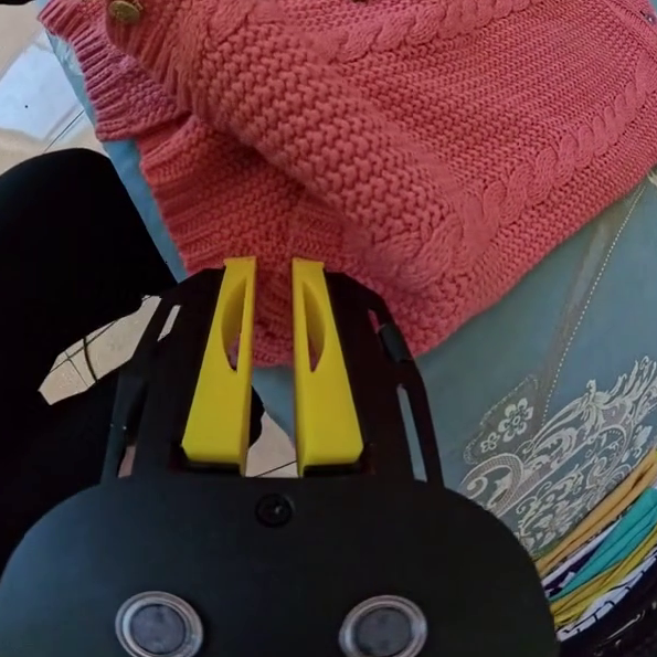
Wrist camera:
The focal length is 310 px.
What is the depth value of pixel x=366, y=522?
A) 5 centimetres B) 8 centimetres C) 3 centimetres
A) 5 centimetres
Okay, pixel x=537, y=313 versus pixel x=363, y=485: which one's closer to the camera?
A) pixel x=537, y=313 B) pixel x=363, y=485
B) pixel x=363, y=485
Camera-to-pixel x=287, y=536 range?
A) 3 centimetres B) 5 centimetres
B) 5 centimetres
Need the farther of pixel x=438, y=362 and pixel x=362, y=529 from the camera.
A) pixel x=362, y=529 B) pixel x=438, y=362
B) pixel x=438, y=362
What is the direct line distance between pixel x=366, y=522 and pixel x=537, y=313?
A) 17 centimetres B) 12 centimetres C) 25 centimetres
C) 25 centimetres
